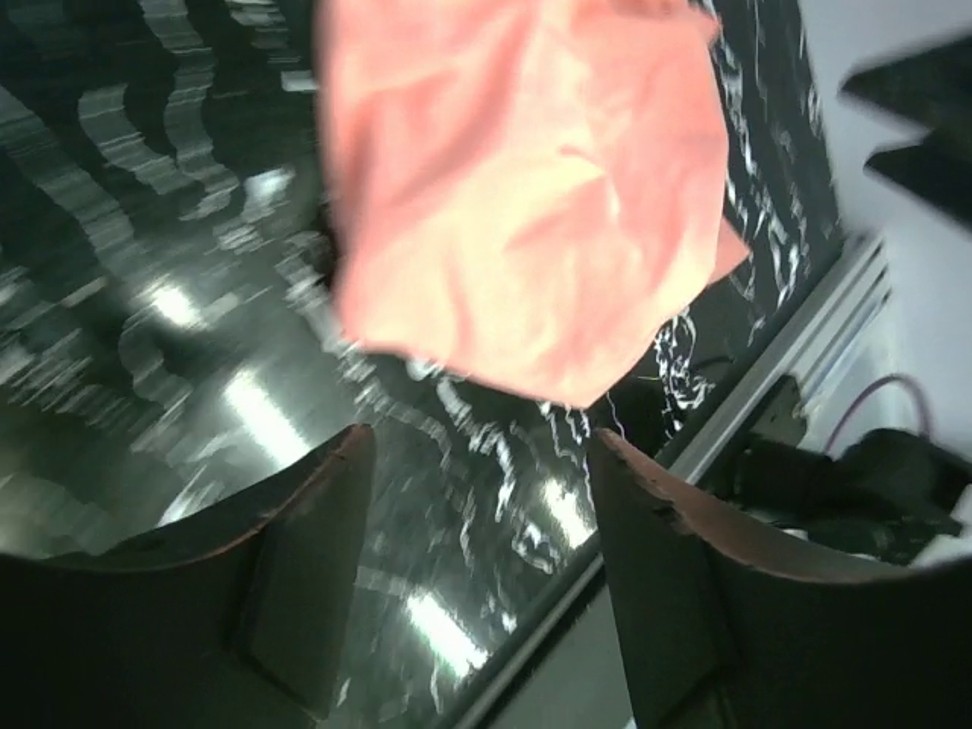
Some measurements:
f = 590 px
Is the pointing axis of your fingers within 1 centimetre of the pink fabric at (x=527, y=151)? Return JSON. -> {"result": false}
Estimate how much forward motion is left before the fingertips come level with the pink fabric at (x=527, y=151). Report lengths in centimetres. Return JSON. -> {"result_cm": 17.2}
